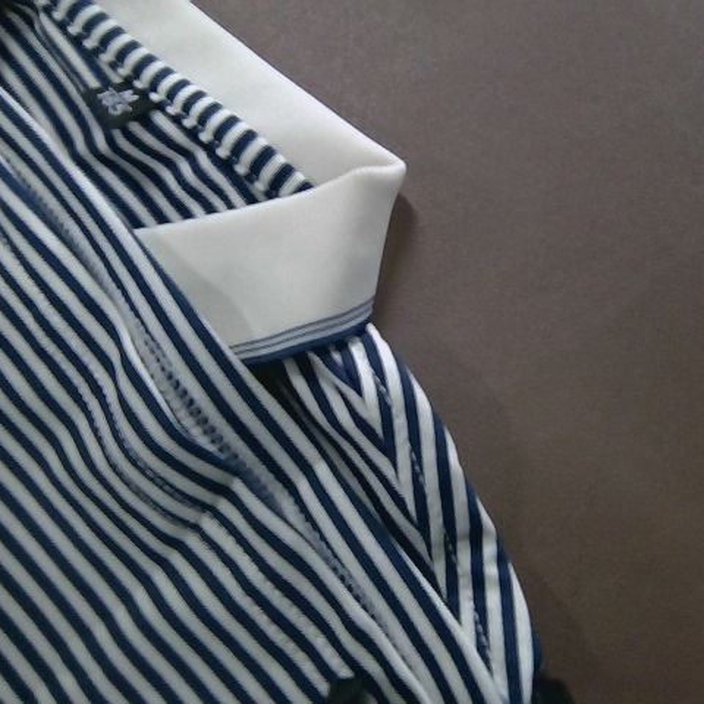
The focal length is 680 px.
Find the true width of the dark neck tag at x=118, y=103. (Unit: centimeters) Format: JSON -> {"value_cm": 1.4}
